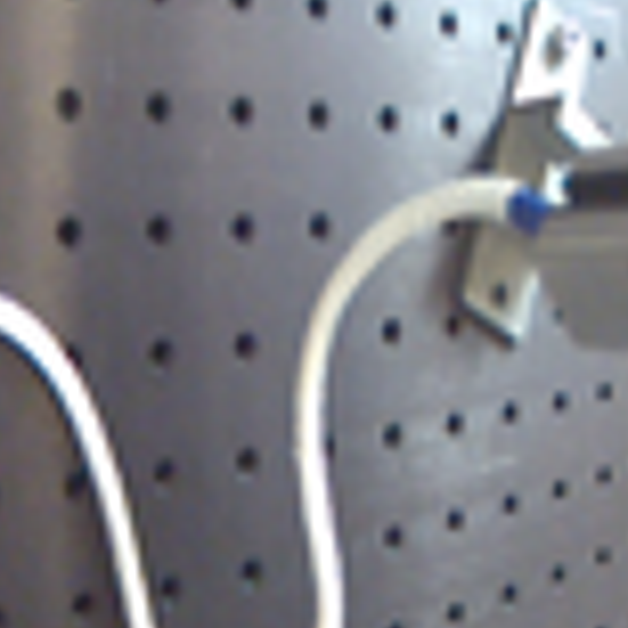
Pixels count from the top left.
shallower of the spot at (4, 28) and the bracket near (534, 142): spot at (4, 28)
shallower of the spot at (468, 436) and the spot at (167, 142): spot at (167, 142)
shallower of the spot at (248, 591) and the spot at (501, 403): spot at (248, 591)
shallower of the spot at (362, 175) and the spot at (526, 566): spot at (362, 175)
